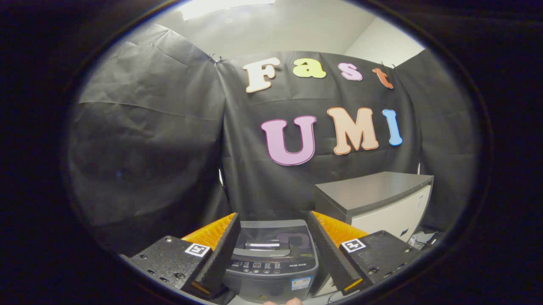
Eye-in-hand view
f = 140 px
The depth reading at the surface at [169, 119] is 34 cm.
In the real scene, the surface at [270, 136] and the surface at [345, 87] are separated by 59 cm, point to point.
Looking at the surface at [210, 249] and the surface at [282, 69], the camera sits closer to the surface at [210, 249].
